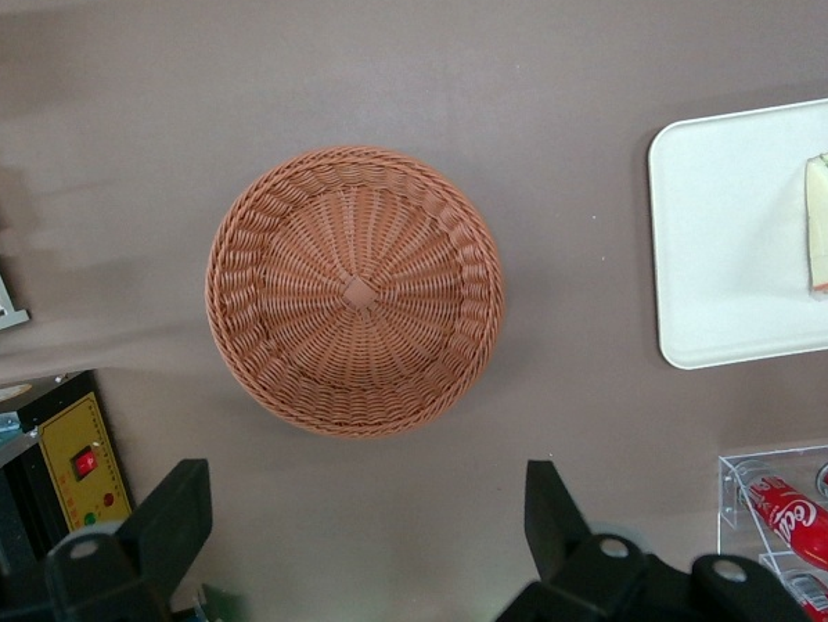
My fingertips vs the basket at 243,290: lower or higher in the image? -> In the image, the fingertips appear lower than the basket at 243,290.
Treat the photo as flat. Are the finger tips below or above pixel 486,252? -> The finger tips appear below pixel 486,252 in the photo.
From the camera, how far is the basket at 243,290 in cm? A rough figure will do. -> From the viewpoint of this photo, the basket at 243,290 is 55 centimeters away.
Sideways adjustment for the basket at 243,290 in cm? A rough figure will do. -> For the fingers to line up with the basket at 243,290, the hand should shift 16 centimeters left.
